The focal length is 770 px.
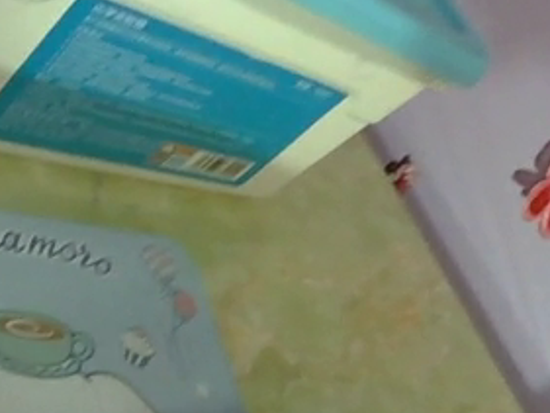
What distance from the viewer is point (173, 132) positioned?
1.388 ft

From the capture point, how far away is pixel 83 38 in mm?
338

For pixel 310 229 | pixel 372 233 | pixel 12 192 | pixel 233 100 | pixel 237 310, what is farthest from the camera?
pixel 372 233

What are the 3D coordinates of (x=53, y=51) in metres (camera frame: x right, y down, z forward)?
(-0.094, -0.066, 0.340)

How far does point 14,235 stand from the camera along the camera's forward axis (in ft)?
0.888

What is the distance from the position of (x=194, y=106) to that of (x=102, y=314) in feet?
0.533

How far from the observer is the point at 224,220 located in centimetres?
50.2

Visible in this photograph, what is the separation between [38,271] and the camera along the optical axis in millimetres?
268

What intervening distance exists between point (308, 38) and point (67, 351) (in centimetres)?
20.3

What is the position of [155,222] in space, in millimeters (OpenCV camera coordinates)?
(-68, 9, 454)

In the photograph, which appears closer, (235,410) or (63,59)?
(235,410)

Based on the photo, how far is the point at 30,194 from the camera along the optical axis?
398 mm

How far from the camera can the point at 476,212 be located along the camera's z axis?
2.454ft

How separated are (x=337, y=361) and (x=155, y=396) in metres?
0.239

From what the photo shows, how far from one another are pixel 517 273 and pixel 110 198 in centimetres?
43.3

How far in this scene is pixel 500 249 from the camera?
28.80 inches

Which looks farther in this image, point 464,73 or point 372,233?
point 372,233

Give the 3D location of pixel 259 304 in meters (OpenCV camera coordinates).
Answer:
(-0.009, 0.060, 0.475)

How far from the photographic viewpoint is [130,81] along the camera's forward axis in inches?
14.78

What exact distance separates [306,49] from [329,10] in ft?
0.163

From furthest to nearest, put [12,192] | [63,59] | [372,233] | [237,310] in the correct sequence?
[372,233] → [237,310] → [12,192] → [63,59]

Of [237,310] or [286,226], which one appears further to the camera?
[286,226]

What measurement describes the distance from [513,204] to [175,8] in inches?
18.94
